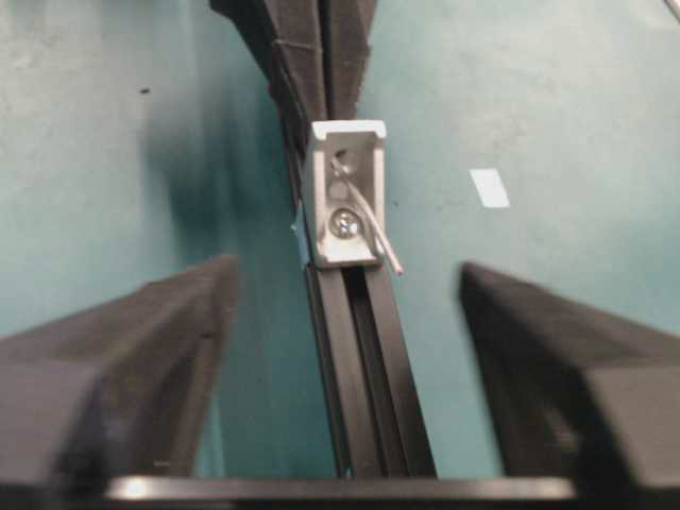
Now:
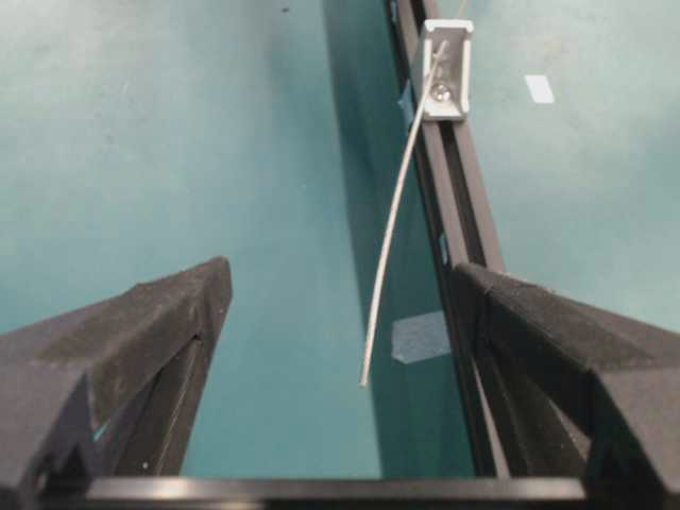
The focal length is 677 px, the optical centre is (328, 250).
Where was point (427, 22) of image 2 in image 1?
[317, 125]
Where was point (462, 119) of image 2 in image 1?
[378, 263]
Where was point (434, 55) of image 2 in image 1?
[330, 171]
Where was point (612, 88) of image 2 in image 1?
[584, 182]
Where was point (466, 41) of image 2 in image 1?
[378, 151]
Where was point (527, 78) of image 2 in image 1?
[473, 173]
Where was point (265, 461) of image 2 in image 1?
out of view
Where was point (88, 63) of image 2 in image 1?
out of view
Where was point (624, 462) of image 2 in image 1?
on the gripper
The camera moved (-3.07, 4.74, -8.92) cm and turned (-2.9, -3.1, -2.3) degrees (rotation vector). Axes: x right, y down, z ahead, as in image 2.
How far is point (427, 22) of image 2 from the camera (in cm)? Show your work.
Same point in image 1: (317, 125)
Lens distortion: small
Without the rotation = (317, 125) rotated by (2.9, 3.1, 2.3) degrees = (359, 89)
Parallax in x = 359 − 427 = -68 px
Pixels from centre = 359 − 328 = 31 px
Depth = (focal length × move right − pixels from centre × move ahead) ÷ parallax = (677 × (-3.07) − 31 × (-8.92)) ÷ (-68) = (-2078.39 − (-276.52)) ÷ (-68) = -1801.87 ÷ (-68) = 26.5 cm
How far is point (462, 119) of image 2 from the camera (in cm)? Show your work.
Same point in image 1: (378, 263)
Lens distortion: small
Without the rotation = (378, 263) rotated by (2.9, 3.1, 2.3) degrees = (415, 231)
Parallax in y = 231 − 119 = 112 px
Pixels from centre = 231 − 250 = -19 px
Depth = (focal length × move down − pixels from centre × move ahead) ÷ parallax = (677 × 4.74 − (-19) × (-8.92)) ÷ 112 = (3208.98 − 169.48) ÷ 112 = 3039.5 ÷ 112 = 27.1 cm
